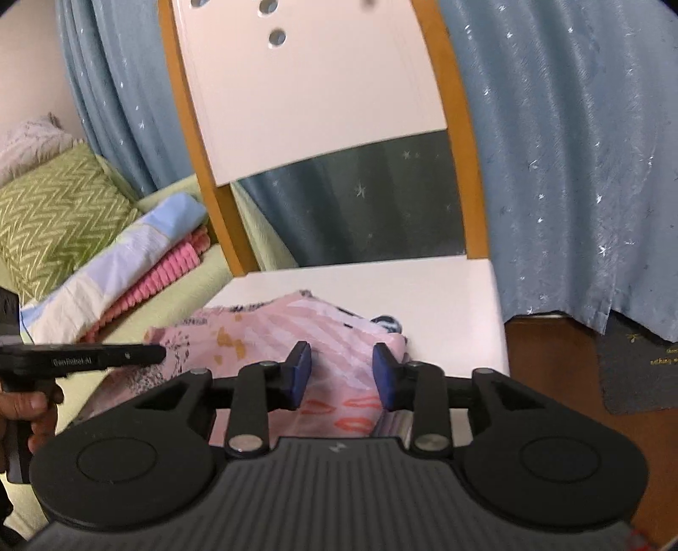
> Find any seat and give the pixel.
(449,305)
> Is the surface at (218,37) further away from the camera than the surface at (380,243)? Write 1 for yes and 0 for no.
0
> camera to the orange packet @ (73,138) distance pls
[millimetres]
This image doesn't seem to have an orange packet in it.
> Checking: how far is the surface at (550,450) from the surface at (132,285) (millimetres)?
About 628 millimetres
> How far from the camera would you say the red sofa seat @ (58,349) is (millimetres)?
I can't answer that: there isn't a red sofa seat in the photo.
